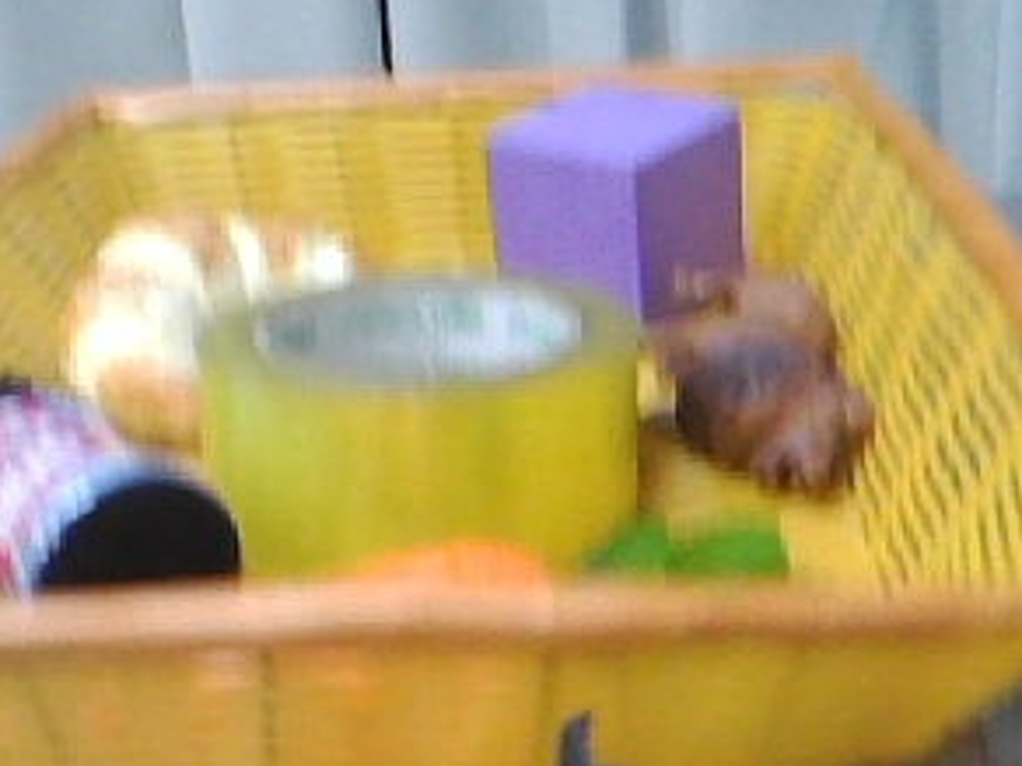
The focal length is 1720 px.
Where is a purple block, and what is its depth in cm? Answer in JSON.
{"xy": [614, 180], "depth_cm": 51.8}
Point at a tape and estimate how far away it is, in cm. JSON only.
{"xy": [390, 414], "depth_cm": 38.1}
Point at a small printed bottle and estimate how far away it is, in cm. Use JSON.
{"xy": [29, 501], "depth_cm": 35.8}
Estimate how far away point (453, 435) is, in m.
0.38
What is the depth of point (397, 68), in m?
0.75
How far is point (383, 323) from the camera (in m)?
0.47
